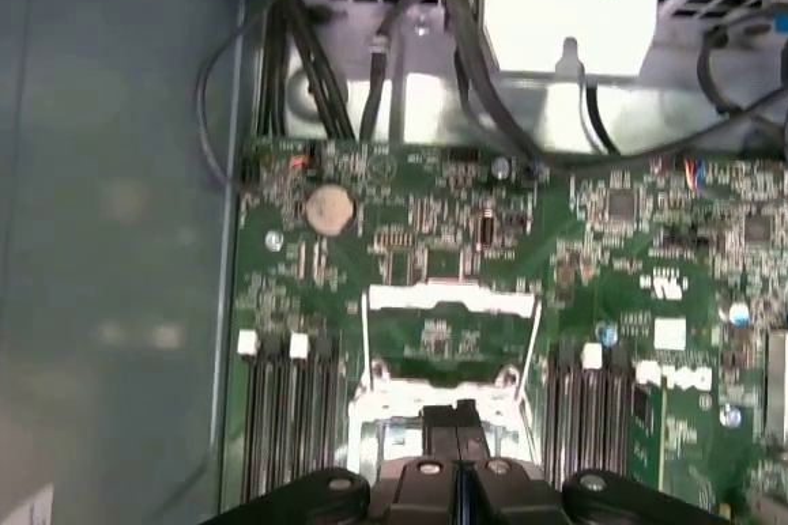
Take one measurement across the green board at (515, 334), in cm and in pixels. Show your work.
Real span ≈ 22.5 cm
Opposite edges: (232, 322), (765, 346)
Span in pixels = √((765 - 232)² + (346 - 322)²) = 534 px
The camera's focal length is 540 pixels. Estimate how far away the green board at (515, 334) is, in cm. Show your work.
Depth = focal length × real span / span in pixels = 540 × 22.5 / 534 = 22.8 cm
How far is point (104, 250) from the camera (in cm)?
14.1
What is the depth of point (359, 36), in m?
0.251
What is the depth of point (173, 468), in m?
0.187
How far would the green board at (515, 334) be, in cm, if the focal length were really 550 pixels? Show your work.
Depth = focal length × real span / span in pixels = 550 × 22.5 / 534 = 23.2 cm
